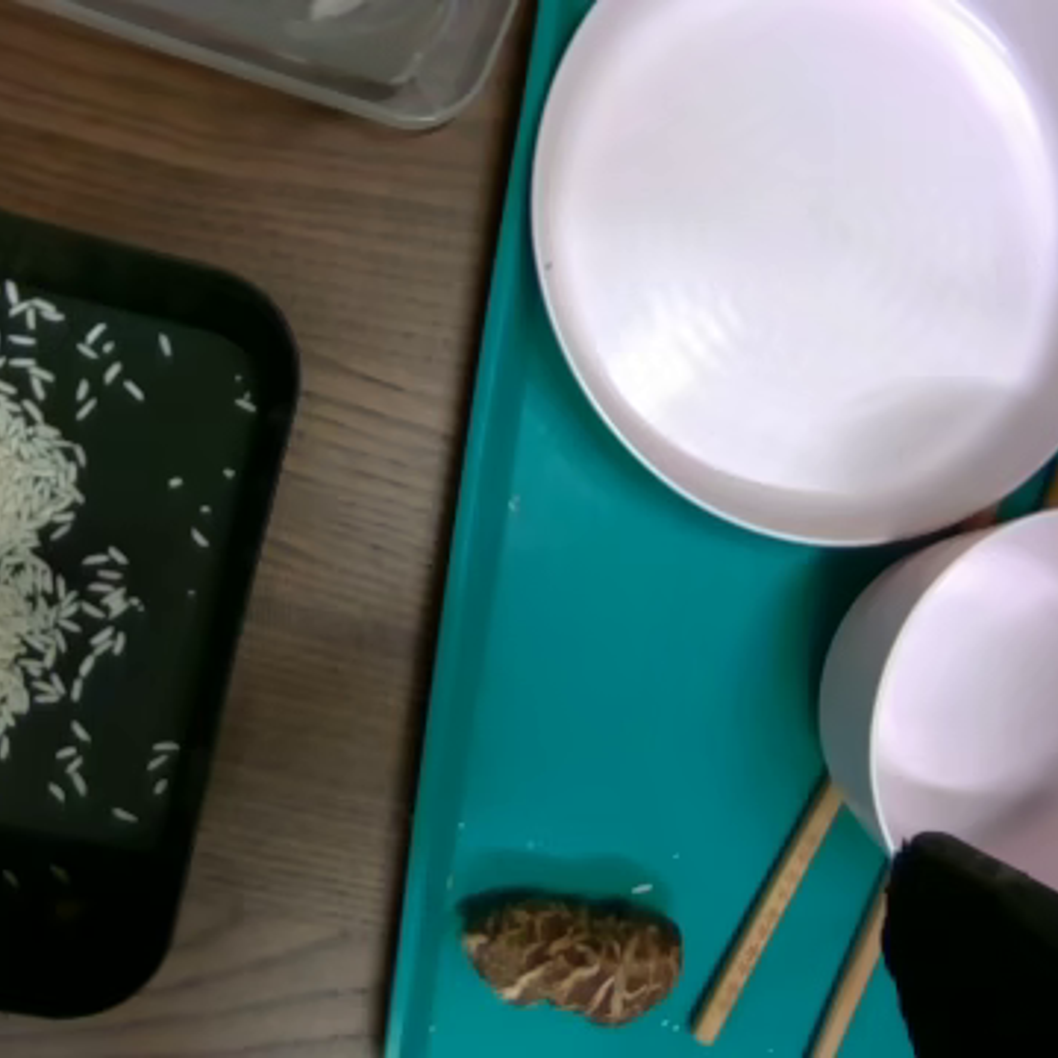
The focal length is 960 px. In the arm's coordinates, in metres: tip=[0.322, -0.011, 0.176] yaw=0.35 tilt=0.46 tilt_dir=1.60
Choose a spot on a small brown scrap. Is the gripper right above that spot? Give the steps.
Small brown scrap: pixel (571, 953)
Going straight down, the gripper lands at: (333, 634)
Error right in the picture ≈ 0.064 m
Error up in the picture ≈ -0.086 m
Picture right, in the arm's axes = (cos(yaw), sin(yaw)) = (cos(0.35), sin(0.35)) = (0.939, 0.343)
Picture up, in the arm's axes = (-sin(yaw), cos(yaw)) = (-0.343, 0.939)
Move = error right * picture right + error up * picture up = 0.064 * (0.939, 0.343) + (-0.086) * (-0.343, 0.939) = (0.090, -0.059) m
New position = tip + move = (0.322, -0.011) + (0.090, -0.059) = (0.412, -0.070) m
Length of the move = sqrt(0.090^2 + (-0.059)^2) = 0.108 m
Lined up (within 0.02 m)? 0.108 >= 0.02, so no
